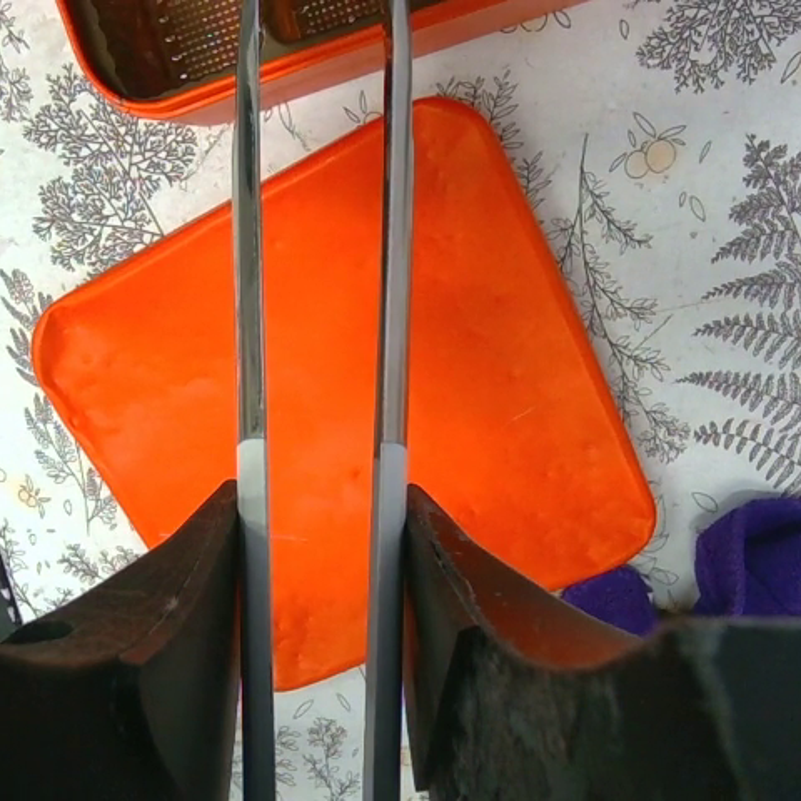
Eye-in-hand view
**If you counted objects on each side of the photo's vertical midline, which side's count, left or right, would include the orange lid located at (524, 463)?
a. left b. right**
b

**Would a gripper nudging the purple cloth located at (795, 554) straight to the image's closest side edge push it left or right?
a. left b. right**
b

